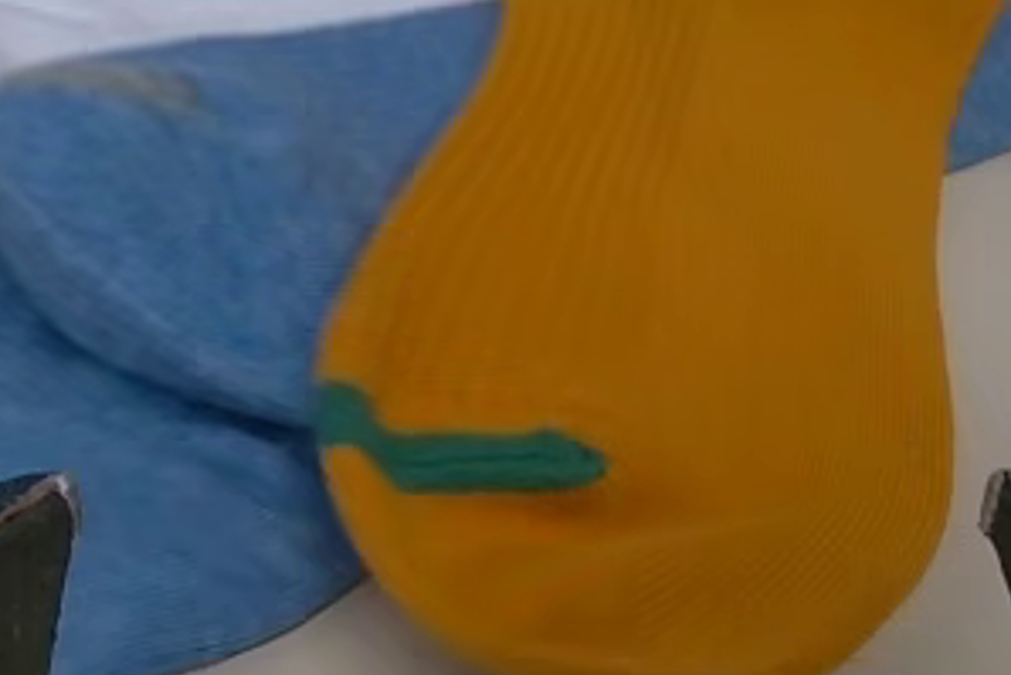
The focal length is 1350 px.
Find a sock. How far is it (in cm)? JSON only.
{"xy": [636, 429], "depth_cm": 16.8}
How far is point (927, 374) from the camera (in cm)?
18.7
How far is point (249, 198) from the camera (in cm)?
18.4
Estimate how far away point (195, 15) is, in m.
0.255
